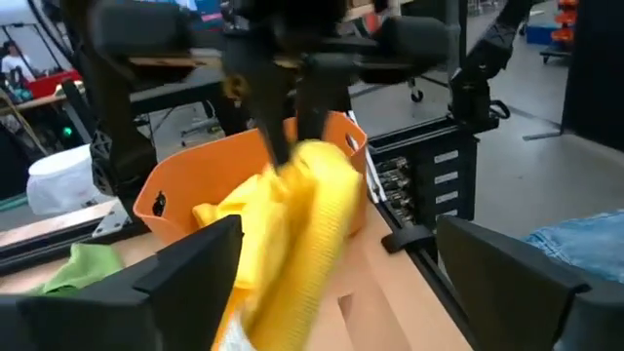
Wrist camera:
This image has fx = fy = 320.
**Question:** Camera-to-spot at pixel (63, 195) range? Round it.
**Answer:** 196 cm.

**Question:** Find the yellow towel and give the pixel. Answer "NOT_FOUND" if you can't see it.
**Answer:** (292, 214)

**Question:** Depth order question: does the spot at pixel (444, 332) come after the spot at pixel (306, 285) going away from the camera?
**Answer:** Yep.

